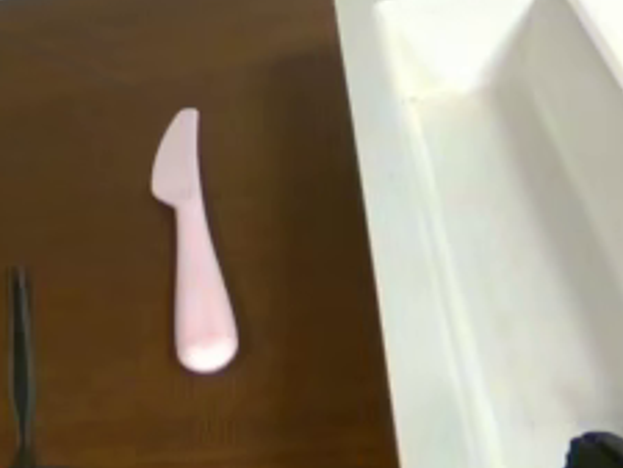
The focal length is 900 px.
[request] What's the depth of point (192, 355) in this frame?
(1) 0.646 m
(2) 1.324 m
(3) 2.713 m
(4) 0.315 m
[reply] 4
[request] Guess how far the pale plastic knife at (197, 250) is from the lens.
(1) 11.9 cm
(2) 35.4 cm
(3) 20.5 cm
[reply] 2
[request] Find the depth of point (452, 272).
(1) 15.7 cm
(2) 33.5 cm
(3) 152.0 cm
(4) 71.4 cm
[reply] 2
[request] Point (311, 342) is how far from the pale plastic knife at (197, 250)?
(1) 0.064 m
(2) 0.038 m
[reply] 1
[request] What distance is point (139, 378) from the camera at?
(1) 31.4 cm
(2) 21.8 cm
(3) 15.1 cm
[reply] 1
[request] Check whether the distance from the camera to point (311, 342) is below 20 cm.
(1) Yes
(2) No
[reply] 2
